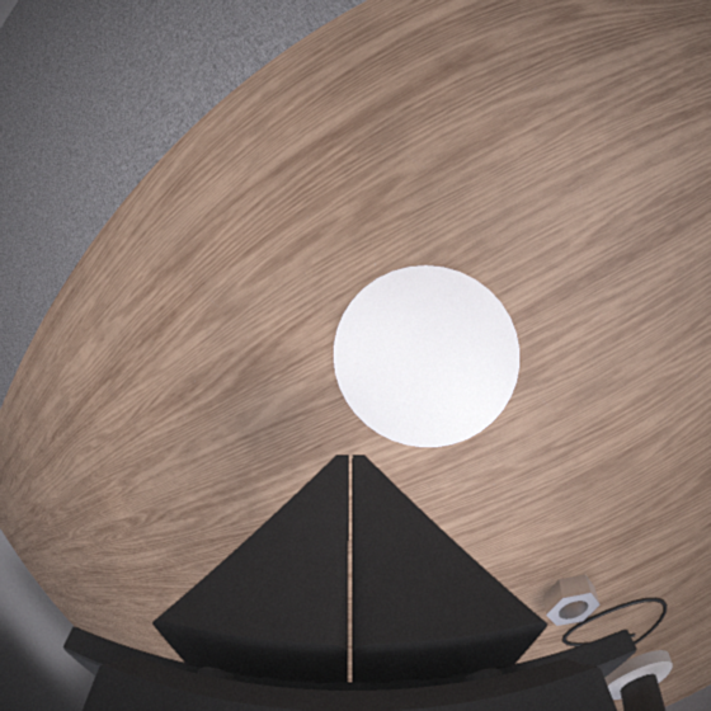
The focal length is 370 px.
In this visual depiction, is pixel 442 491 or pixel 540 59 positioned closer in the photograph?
pixel 540 59

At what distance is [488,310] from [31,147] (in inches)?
108.26

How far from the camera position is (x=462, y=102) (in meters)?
0.160

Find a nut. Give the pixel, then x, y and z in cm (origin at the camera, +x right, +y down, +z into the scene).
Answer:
(566, 594), at (15.5, 17.5, 19.9)

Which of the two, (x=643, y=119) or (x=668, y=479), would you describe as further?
(x=668, y=479)

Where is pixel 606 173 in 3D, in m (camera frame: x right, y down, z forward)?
(0.136, -0.099, 0.150)

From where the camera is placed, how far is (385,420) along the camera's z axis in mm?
213

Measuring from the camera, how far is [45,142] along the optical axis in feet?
4.461

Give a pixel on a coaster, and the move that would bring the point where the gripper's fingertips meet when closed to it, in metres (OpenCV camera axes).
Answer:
(427, 356), offset (0.040, -0.034, 0.096)

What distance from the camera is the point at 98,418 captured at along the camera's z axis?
0.963 ft

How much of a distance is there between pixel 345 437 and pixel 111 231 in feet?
0.791

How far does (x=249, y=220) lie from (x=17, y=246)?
2628 mm

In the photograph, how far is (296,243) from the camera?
20.4cm

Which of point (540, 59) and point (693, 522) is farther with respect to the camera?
point (693, 522)

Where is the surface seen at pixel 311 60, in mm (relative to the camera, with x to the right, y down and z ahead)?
(-26, -178, 172)

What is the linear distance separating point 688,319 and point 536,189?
0.122 metres

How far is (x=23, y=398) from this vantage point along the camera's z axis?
34.0cm

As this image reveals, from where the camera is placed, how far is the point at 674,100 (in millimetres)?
121

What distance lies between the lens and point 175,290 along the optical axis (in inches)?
9.16
